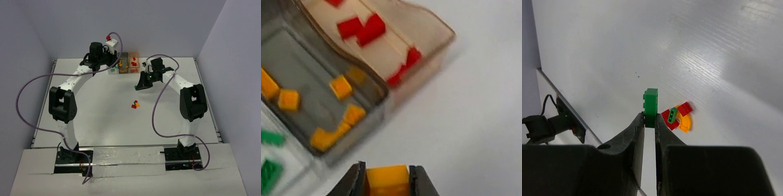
Which one is closer to the lens, the spot at pixel x=336, y=149 or the orange-yellow lego seen at x=387, y=188, in this image?
the orange-yellow lego seen at x=387, y=188
Any idea how far the orange-yellow lego seen at x=387, y=188 is from the orange-tinted box seen at x=425, y=23?
~10.5 inches
Guess how far the orange-tinted box seen at x=425, y=23 is from the lens.
~14.2 inches
When you look at this photo, can you tell me which of the two, the spot at pixel x=384, y=189 or the spot at pixel x=386, y=158, is positioned farther away from the camera that took it?
the spot at pixel x=386, y=158
I need the actual distance from the spot at pixel x=470, y=103 to the spot at pixel x=336, y=149, not the on-screen one.
~5.8 inches
